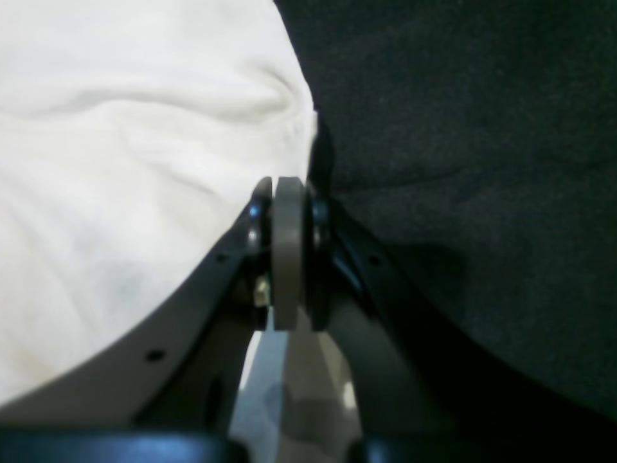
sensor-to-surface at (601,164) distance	12.6 cm
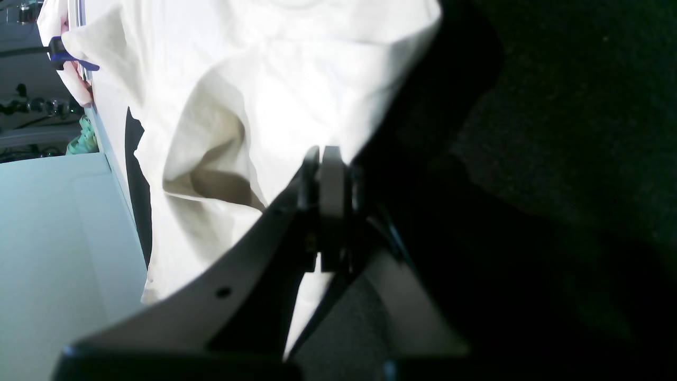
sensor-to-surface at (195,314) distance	5.2 cm
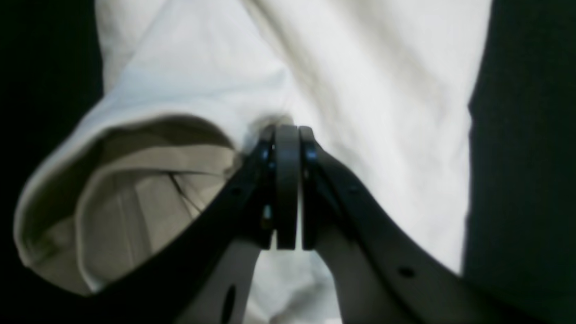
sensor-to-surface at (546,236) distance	17.5 cm
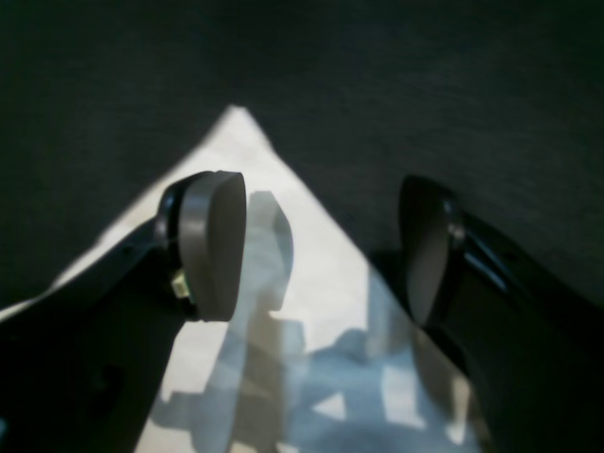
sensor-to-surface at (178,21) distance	15.3 cm
